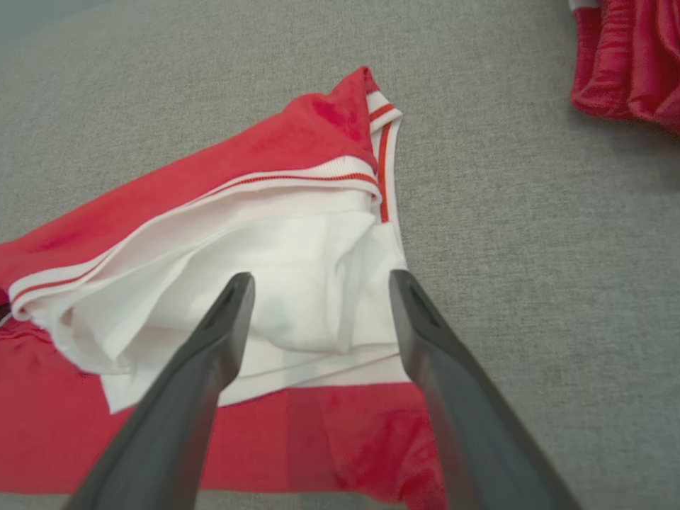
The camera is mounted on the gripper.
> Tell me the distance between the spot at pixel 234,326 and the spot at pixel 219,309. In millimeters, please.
Straight line: 7 mm.
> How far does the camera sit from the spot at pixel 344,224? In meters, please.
The depth is 0.132 m.
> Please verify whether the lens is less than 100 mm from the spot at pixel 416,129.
no
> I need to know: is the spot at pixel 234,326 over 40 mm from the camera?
yes
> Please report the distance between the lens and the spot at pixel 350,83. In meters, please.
Maybe 0.169 m.
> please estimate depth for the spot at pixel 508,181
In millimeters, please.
158 mm or so.
